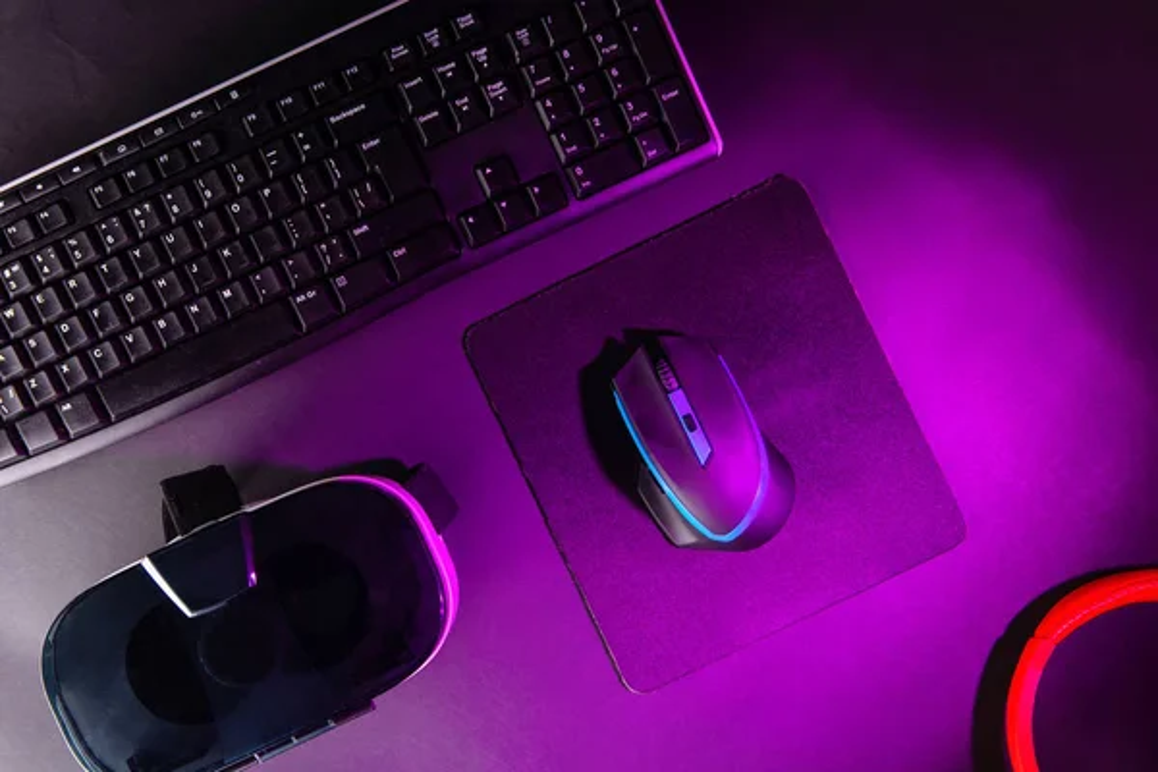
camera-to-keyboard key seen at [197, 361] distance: 84.5 cm.
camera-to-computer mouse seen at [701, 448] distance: 81.4 cm.
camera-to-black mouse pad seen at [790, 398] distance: 87.9 cm.
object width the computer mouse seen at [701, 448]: 6.7 cm.
